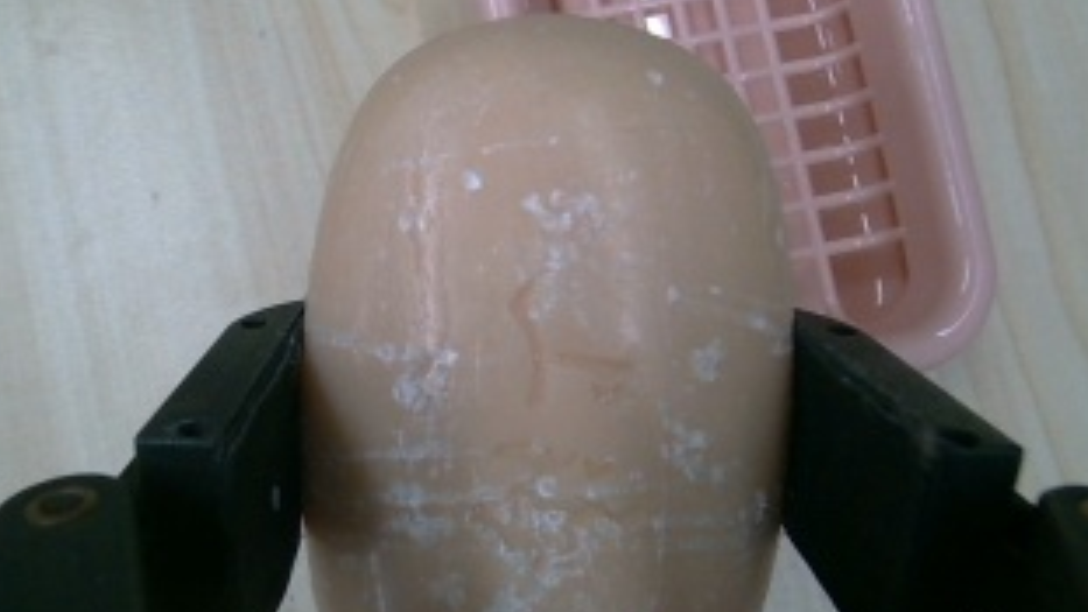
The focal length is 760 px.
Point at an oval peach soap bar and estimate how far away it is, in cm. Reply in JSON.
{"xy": [547, 368], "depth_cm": 6.8}
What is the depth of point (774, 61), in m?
0.160
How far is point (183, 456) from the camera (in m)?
0.064
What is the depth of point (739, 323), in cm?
7.4
